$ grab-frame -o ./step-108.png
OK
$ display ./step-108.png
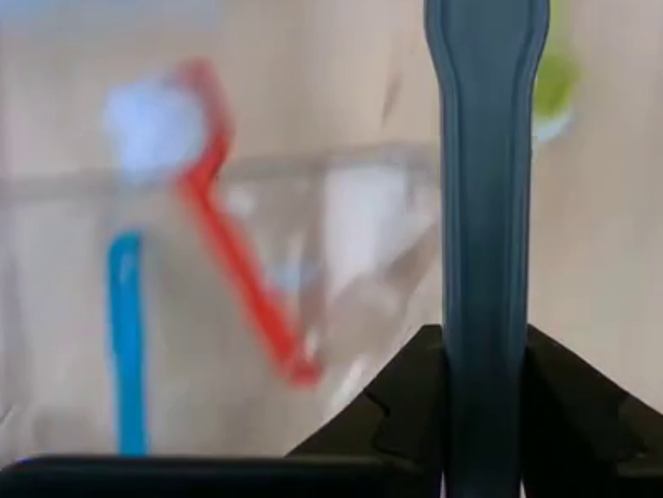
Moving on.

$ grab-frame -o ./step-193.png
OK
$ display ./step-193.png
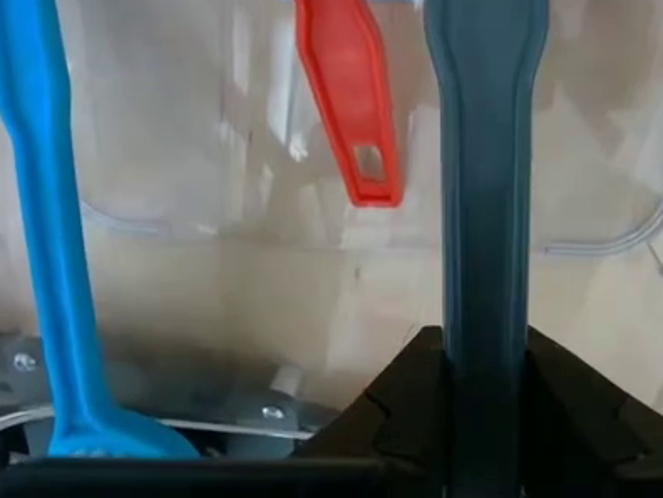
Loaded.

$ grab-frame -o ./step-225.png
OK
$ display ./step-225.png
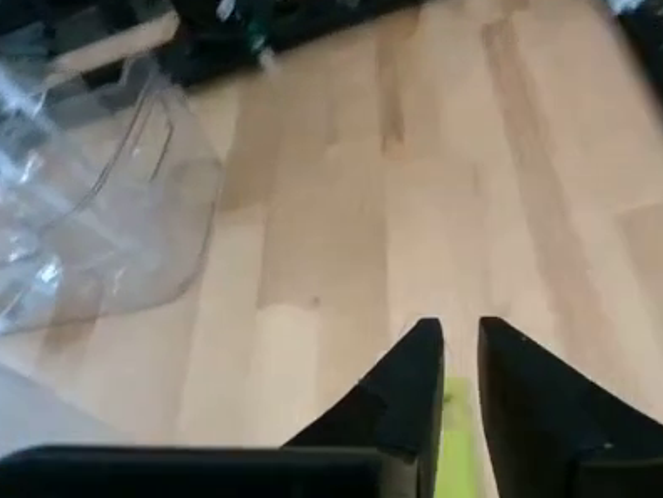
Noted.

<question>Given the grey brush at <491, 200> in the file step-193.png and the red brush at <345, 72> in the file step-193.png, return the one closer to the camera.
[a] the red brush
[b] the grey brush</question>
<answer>b</answer>
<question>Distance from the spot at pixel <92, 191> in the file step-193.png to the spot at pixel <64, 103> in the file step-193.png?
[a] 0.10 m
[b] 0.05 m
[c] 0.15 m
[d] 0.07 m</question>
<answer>d</answer>
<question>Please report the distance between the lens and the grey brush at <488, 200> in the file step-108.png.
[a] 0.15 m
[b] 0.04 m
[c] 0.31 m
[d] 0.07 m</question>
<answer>d</answer>
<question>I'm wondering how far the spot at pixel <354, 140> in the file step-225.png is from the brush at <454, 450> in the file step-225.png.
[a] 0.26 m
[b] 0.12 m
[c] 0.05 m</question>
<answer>a</answer>
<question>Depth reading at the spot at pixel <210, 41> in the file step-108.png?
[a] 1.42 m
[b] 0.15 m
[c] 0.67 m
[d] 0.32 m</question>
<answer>d</answer>
